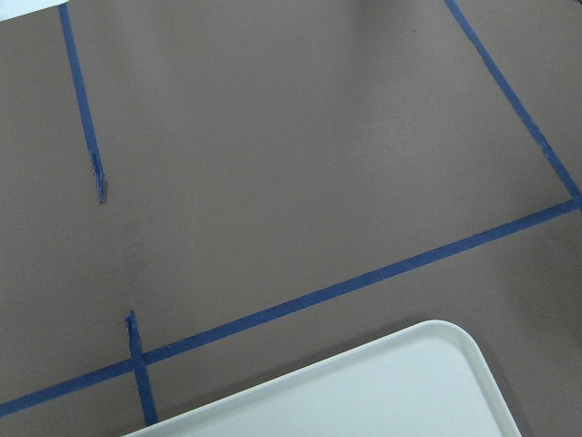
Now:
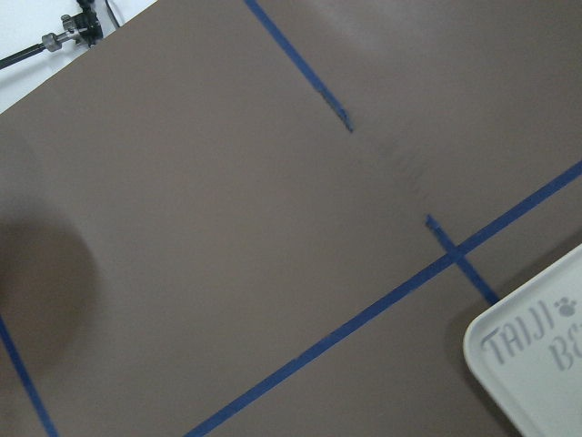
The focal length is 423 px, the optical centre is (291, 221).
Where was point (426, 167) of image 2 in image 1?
[151, 261]
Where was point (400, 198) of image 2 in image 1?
[114, 285]
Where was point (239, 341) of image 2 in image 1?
out of view
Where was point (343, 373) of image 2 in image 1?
out of view
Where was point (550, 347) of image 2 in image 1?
out of view
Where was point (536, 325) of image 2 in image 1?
out of view
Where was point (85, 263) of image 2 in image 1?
out of view
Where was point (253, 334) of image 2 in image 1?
out of view
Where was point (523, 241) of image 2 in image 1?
[206, 369]
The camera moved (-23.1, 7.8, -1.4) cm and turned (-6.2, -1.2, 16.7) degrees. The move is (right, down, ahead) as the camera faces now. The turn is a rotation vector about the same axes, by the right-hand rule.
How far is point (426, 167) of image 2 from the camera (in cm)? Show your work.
Same point in image 1: (151, 261)
Lens distortion: small
Without the rotation = (151, 261) rotated by (6.2, 1.2, -16.7) degrees = (172, 252)
Disparity in x = 172 - 426 = -254 px
Pixels from centre = 172 - 291 = -119 px
Depth = (focal length * move right - pixels from centre * move ahead) / disparity = (423 * (-23.1) - (-119) * (-1.4)) / (-254) = (-9771.3 - 166.6) / (-254) = -9937.9 / (-254) = 39.1 cm
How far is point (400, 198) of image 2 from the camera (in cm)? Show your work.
Same point in image 1: (114, 285)
Lens distortion: small
Without the rotation = (114, 285) rotated by (6.2, 1.2, -16.7) degrees = (146, 285)
Disparity in x = 146 - 400 = -254 px
Pixels from centre = 146 - 291 = -145 px
Depth = (focal length * move right - pixels from centre * move ahead) / disparity = (423 * (-23.1) - (-145) * (-1.4)) / (-254) = (-9771.3 - 203) / (-254) = -9974.3 / (-254) = 39.3 cm
